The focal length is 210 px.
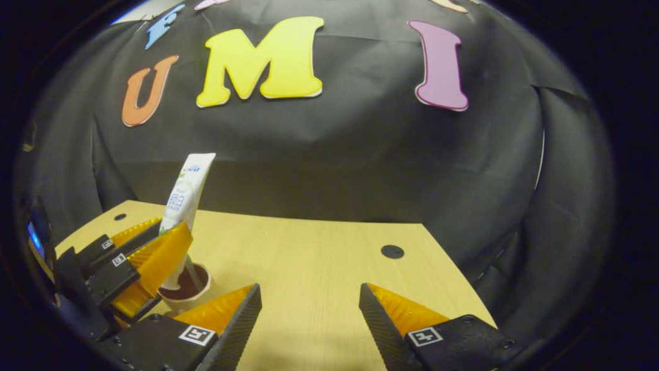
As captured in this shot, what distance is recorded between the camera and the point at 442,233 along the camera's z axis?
49.2 cm

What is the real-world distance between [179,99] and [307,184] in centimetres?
47.7

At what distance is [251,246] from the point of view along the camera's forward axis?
1.213 ft

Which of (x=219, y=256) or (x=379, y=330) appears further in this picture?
(x=219, y=256)

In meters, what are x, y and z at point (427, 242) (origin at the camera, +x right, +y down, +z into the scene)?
(0.236, 0.147, 0.419)

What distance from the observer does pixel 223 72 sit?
0.388 m

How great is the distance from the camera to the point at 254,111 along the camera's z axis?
1.365 ft

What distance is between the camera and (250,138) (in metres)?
0.434

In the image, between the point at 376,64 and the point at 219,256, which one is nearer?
the point at 219,256

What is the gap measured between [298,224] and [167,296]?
361 mm

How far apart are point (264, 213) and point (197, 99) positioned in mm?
410

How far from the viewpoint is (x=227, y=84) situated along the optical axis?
1.312 feet

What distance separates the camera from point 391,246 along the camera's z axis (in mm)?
403

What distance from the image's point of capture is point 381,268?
1.081ft

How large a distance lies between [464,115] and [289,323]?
1.897 ft

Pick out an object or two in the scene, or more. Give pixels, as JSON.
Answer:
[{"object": "cup", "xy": [186, 289]}, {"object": "toothpaste", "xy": [187, 189]}]

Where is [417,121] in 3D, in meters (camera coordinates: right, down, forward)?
(0.197, -0.163, 0.396)

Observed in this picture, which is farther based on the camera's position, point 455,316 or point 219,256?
point 219,256
